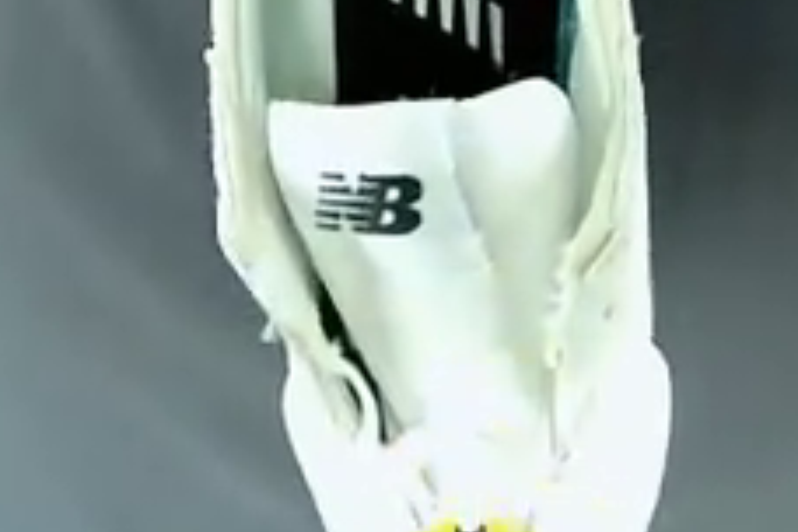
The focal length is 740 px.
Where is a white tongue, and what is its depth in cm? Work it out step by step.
Position in the image: (428, 208)
Opposite edges: (309, 257), (558, 257)
Apparent size = 558 - 309 = 249 px
True size: about 4.2 cm
Depth = focal length * true size / apparent size = 740 * 4.2 / 249 = 12.5 cm
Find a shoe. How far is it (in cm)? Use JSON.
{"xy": [421, 64], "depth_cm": 17.5}
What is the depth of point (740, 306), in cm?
21.4
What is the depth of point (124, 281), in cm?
24.6
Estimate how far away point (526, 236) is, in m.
0.12
